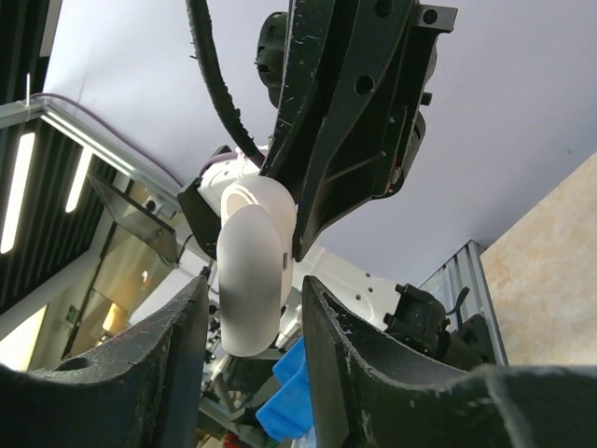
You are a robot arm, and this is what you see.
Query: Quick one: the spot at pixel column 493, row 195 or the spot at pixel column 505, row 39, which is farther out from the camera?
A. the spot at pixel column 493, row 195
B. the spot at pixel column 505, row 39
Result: A.
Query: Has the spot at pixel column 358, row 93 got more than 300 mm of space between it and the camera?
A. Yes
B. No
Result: B.
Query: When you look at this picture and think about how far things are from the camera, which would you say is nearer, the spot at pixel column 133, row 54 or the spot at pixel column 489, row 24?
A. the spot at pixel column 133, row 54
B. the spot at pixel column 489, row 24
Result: B.
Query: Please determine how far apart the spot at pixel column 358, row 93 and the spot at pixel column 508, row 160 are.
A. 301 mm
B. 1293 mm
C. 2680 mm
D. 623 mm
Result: D.
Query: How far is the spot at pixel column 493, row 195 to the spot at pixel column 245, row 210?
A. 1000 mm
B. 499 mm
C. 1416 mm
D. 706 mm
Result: D.
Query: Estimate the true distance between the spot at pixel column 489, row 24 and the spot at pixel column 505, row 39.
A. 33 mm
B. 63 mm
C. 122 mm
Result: A.
